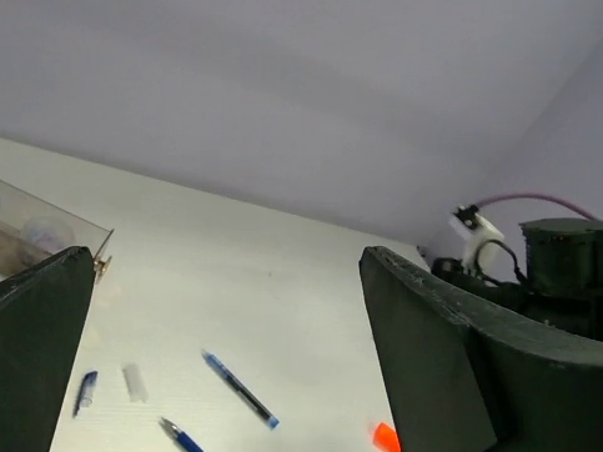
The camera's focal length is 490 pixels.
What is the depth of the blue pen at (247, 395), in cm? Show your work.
True size ≈ 12.0 cm
Endpoints: (203, 351), (276, 425)
Size in pixels = √((276 − 203)² + (425 − 351)²) = 104 px
Distance = focal length × true size / size in pixels = 490 × 12.0 / 104 = 56.5 cm
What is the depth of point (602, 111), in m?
0.878
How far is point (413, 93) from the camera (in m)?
0.889
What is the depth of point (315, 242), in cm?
93.4
